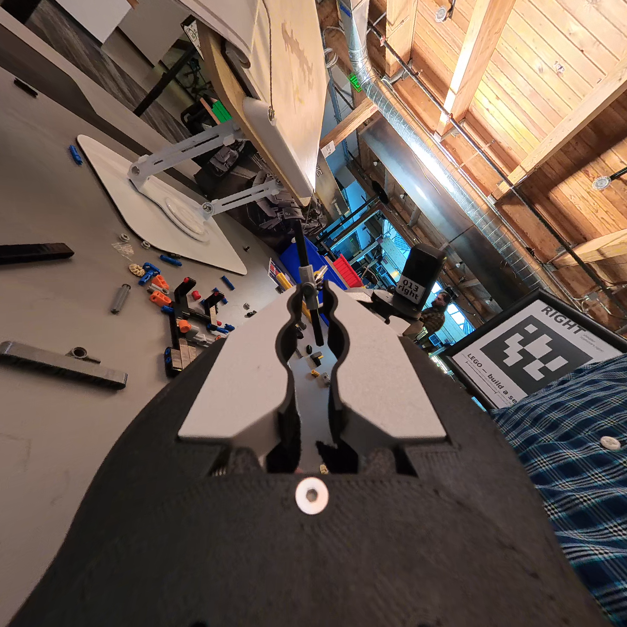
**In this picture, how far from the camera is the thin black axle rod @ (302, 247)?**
13.6 centimetres

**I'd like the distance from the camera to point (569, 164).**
290.1 centimetres

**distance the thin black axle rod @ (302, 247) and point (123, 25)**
596.0 centimetres

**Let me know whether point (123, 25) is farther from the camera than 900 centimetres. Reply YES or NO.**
NO

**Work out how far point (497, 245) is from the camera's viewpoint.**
363.9 centimetres

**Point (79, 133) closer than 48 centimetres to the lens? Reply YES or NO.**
YES

